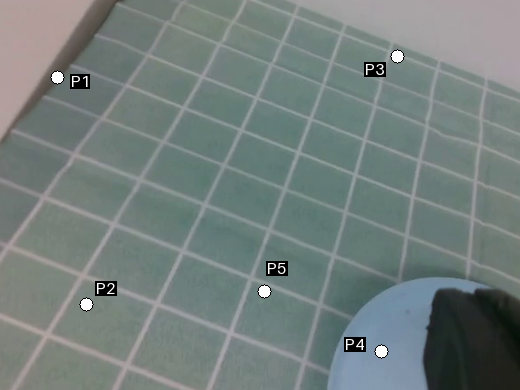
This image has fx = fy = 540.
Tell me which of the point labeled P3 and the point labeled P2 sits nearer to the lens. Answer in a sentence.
For the point labeled P3 versus the point labeled P2, closer to the camera is the point labeled P2.

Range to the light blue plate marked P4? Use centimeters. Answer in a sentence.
From the viewpoint of this photo, the light blue plate marked P4 is 36.3 cm away.

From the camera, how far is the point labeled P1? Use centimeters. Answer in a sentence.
The estimated depth of the point labeled P1 from the camera is 47.0 cm.

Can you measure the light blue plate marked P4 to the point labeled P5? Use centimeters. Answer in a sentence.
The segment joining the light blue plate marked P4 and the point labeled P5 has a length of 8.8 cm.

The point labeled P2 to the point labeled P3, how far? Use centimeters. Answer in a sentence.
The 3D distance between the point labeled P2 and the point labeled P3 comes to 37.9 cm.

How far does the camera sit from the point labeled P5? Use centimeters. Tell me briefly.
The depth of the point labeled P5 is 37.4 cm.

